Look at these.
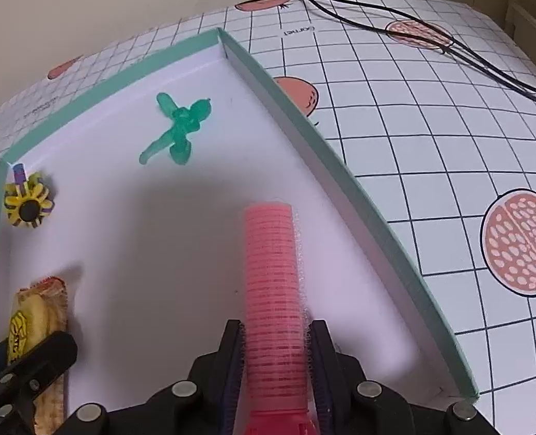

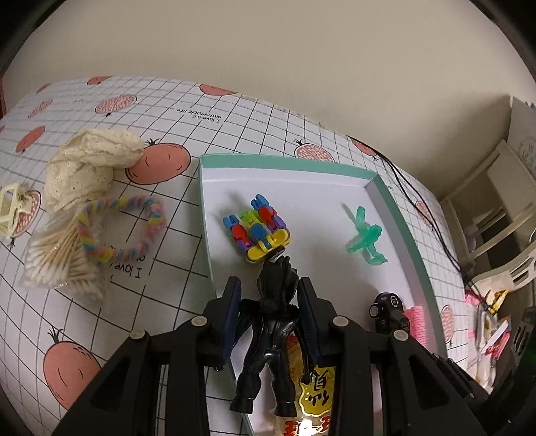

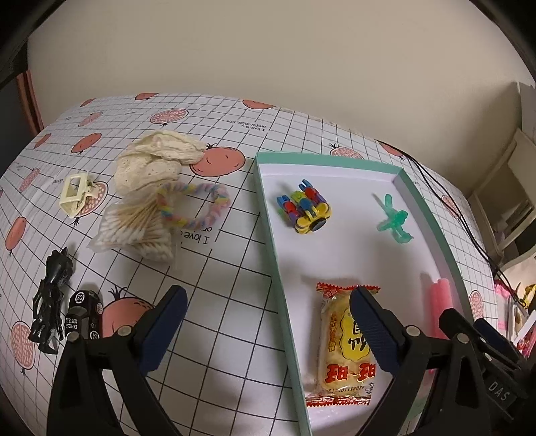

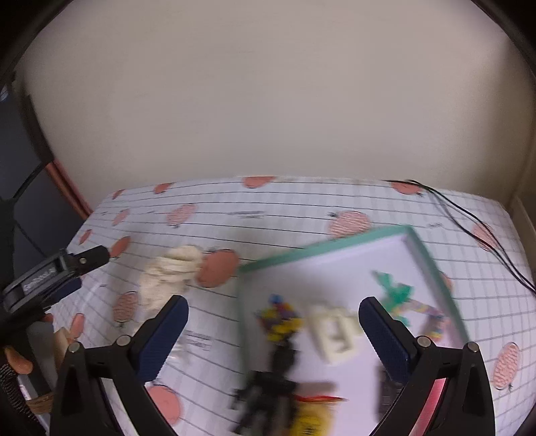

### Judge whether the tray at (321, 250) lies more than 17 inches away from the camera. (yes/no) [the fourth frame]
No

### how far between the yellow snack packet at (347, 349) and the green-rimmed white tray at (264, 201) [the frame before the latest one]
About 5.5 inches

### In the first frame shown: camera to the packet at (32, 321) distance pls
About 4.3 inches

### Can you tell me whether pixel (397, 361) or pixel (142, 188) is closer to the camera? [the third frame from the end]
Pixel (397, 361)

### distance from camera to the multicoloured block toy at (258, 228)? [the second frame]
About 5.0 inches

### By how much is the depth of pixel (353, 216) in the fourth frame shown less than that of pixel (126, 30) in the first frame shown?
2.1 inches

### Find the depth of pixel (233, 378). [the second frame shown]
About 4.3 inches

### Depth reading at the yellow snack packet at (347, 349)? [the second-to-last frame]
About 4.4 inches

